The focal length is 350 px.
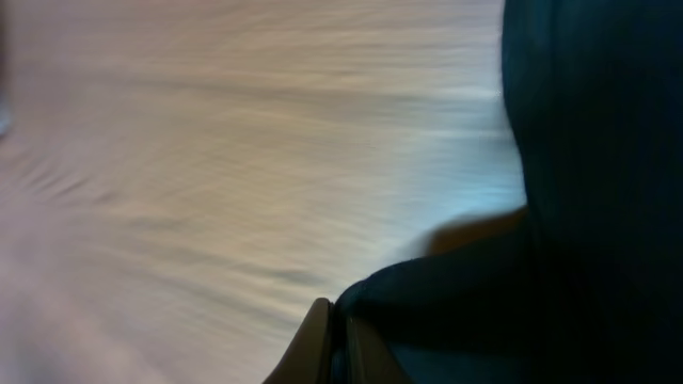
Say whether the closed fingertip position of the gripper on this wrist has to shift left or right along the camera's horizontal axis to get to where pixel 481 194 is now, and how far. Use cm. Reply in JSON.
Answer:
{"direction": "right", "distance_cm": 5.7}

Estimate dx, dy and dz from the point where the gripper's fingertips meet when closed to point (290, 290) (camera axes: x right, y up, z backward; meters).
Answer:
(-0.025, -0.019, -0.091)

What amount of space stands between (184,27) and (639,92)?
233 millimetres

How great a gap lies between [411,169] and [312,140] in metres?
0.053

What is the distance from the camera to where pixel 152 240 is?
245 millimetres

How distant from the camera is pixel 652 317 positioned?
113 millimetres

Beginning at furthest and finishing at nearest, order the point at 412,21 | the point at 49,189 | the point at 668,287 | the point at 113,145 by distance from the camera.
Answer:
1. the point at 49,189
2. the point at 113,145
3. the point at 412,21
4. the point at 668,287

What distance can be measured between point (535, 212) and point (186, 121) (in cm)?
20.1

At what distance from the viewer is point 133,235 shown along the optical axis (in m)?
0.256

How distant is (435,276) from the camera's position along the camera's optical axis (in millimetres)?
149

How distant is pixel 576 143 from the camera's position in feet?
0.389

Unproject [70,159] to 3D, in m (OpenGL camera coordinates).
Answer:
(-0.231, 0.027, -0.296)

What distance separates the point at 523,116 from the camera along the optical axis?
127mm

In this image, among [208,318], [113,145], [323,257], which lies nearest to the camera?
[323,257]

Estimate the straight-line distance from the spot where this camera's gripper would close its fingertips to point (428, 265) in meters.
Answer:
0.067

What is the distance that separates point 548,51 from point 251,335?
0.655ft

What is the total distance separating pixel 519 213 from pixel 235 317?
0.166 metres

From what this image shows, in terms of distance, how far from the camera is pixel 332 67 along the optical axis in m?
0.167

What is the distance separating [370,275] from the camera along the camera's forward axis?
0.532ft

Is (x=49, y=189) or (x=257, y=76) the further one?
(x=49, y=189)

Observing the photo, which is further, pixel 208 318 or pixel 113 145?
pixel 113 145

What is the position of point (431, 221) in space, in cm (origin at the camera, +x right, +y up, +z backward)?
(4.0, -1.3, -14.7)

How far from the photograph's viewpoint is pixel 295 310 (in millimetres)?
185

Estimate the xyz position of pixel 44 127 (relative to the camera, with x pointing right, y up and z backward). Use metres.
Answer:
(-0.272, 0.058, -0.316)

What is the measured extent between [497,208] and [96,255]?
0.304 meters

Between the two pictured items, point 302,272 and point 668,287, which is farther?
point 302,272

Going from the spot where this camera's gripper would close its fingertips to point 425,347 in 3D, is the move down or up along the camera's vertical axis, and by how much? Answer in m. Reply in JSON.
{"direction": "down", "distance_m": 0.036}
